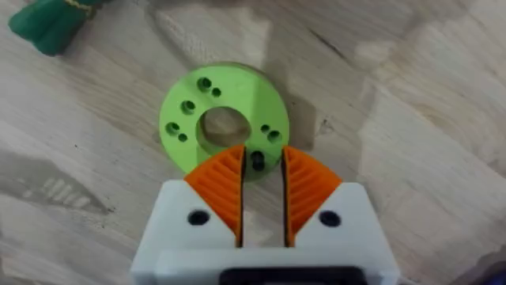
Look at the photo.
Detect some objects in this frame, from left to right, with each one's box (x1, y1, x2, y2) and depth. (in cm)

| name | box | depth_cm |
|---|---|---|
| green plastic bundle | [9, 0, 103, 56] | 17.2 |
| lime green plastic ring | [160, 64, 289, 180] | 17.4 |

